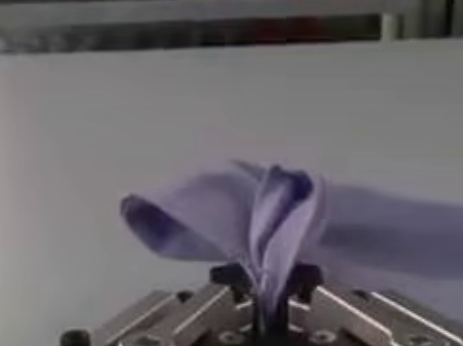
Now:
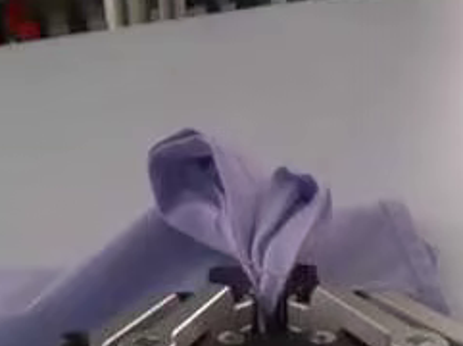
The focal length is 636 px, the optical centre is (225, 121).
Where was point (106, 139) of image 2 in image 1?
[443, 114]
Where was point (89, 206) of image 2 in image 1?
[436, 158]
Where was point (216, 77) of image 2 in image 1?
out of view
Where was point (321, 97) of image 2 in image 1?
out of view
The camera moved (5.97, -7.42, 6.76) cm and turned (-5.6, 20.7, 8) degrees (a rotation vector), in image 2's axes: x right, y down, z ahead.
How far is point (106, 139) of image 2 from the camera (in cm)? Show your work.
In image 1: (443, 114)
Lens distortion: small
Corrected for the turn = (443, 114) rotated by (5.6, -20.7, -8) degrees = (199, 40)
Parallax in y = 40 − 139 = -99 px
Pixels from centre = 40 − 121 = -81 px
Depth = (focal length × move down − pixels from centre × move ahead) ÷ parallax = (636 × (-7.42) − (-81) × 6.76) ÷ (-99) = (-4719.12 − (-547.56)) ÷ (-99) = -4171.56 ÷ (-99) = 42.1 cm
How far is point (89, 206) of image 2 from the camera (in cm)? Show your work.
In image 1: (436, 158)
Lens distortion: small
Corrected for the turn = (436, 158) rotated by (5.6, -20.7, -8) degrees = (198, 82)
Parallax in y = 82 − 206 = -124 px
Pixels from centre = 82 − 121 = -39 px
Depth = (focal length × move down − pixels from centre × move ahead) ÷ parallax = (636 × (-7.42) − (-39) × 6.76) ÷ (-124) = (-4719.12 − (-263.64)) ÷ (-124) = -4455.48 ÷ (-124) = 35.9 cm
